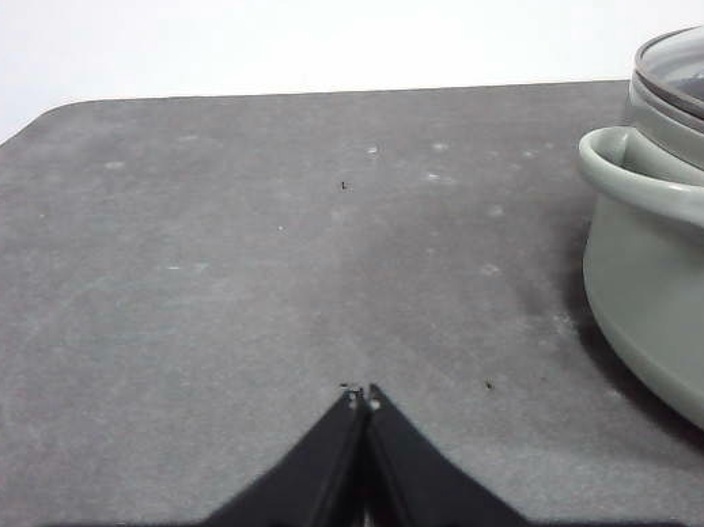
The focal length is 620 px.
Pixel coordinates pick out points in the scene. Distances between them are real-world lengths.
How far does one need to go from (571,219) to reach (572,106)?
26.9 centimetres

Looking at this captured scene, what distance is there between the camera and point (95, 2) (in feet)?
2.305

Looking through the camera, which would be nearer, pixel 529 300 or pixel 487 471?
pixel 487 471

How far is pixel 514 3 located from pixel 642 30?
163 mm

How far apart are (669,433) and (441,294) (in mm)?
146

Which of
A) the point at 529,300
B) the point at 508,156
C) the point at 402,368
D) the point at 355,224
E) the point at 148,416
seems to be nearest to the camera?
the point at 148,416

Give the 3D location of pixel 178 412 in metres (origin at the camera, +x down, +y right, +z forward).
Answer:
(0.071, -0.083, 0.295)

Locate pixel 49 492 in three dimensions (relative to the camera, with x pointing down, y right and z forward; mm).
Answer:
(96, -126, 259)

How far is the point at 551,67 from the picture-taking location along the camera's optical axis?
767 millimetres

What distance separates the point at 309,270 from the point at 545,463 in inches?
7.80

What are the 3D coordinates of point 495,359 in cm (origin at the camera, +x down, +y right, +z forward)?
(5.0, 7.5, 32.0)

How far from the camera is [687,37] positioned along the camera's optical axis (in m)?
0.321

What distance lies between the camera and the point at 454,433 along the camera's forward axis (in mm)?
276

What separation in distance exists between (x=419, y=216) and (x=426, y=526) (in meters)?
0.397

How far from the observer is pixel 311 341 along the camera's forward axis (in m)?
0.339

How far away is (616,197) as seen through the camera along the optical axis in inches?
8.75

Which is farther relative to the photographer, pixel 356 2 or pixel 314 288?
pixel 356 2

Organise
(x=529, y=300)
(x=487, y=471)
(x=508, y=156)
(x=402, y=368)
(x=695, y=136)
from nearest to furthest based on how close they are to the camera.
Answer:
(x=695, y=136)
(x=487, y=471)
(x=402, y=368)
(x=529, y=300)
(x=508, y=156)

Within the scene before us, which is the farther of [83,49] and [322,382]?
[83,49]

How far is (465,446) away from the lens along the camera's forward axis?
27.1cm

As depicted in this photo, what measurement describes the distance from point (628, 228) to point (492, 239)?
0.164 metres

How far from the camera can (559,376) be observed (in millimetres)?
306

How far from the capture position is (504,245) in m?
0.421
